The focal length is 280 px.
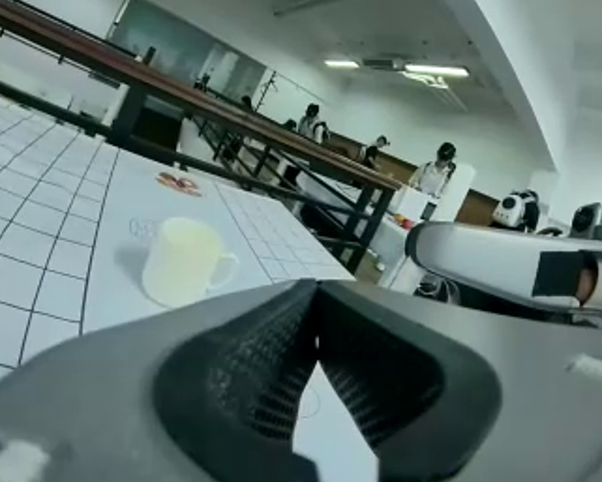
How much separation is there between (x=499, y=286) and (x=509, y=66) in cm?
225.3

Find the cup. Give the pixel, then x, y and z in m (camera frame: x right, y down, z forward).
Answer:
[186,257], at (-0.134, 0.024, 0.334)

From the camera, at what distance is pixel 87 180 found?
46.5cm

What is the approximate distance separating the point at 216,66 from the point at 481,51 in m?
5.086

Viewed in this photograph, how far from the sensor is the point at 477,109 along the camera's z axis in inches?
160.12

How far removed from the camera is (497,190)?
387.8 centimetres

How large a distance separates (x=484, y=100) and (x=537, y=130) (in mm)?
2342

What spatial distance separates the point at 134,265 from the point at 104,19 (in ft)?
19.368

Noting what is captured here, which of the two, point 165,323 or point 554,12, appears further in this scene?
point 554,12

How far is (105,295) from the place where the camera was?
12.20 inches

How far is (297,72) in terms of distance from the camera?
5.185m

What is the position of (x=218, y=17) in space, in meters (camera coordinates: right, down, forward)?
(-1.672, -4.124, 4.147)

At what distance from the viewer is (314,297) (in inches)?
4.50

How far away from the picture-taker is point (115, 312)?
0.300 metres

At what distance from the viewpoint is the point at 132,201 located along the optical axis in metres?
0.509

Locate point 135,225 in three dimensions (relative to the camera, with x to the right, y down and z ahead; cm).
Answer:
(-27.9, -1.3, 45.4)

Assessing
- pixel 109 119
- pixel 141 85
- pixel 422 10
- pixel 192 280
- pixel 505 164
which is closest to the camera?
pixel 192 280

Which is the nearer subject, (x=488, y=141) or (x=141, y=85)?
(x=141, y=85)
